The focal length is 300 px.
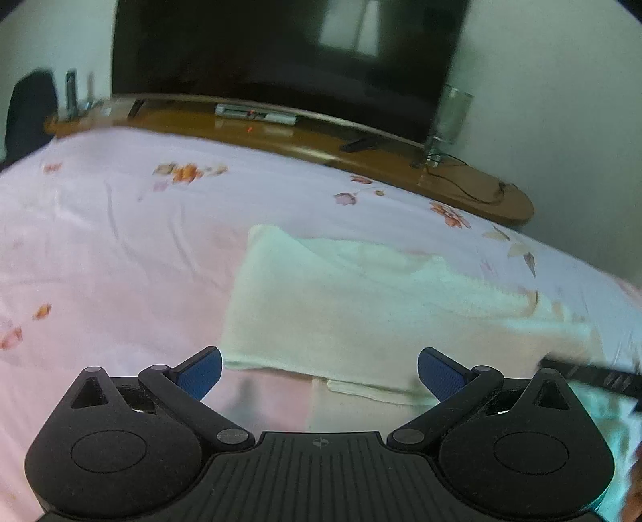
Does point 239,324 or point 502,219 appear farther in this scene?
point 502,219

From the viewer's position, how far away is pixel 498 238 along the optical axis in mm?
409

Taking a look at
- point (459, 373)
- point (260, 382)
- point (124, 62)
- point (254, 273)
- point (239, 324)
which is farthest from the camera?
point (124, 62)

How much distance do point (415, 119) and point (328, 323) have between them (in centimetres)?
75.1

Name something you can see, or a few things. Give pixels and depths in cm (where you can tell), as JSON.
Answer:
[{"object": "pink floral bedsheet", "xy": [112, 241], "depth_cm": 23.3}, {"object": "small cream-white knit garment", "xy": [341, 305], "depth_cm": 23.6}, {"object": "wooden shelf", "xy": [281, 137], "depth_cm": 77.7}, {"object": "glass stand", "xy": [445, 121]}, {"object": "set-top box", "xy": [257, 115], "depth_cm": 81.4}, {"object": "large dark TV", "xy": [281, 52], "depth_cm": 66.9}]

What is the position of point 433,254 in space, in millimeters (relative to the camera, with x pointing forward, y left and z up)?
(322, -125, 28)

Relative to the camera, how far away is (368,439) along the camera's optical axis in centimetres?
6.1

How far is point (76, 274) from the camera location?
0.639 ft

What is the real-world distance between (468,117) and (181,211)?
1.04 meters

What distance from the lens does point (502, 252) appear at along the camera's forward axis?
384 mm

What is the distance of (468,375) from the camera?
9.7 cm

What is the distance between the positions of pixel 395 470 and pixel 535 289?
15.91 inches

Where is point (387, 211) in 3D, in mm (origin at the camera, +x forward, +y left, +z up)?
(382, -86, 89)

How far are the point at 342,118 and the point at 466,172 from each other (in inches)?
18.39

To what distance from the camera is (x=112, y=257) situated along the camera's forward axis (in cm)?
21.9

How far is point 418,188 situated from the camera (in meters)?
0.70

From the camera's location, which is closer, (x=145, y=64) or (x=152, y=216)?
(x=152, y=216)

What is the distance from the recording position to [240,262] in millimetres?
253
